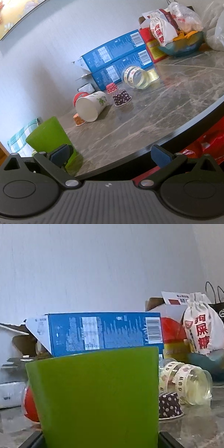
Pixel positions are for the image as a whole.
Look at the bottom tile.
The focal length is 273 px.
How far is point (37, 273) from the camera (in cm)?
84.5
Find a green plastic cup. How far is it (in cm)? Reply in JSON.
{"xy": [99, 427], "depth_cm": 11.8}
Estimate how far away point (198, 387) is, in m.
0.379
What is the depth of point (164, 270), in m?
1.074
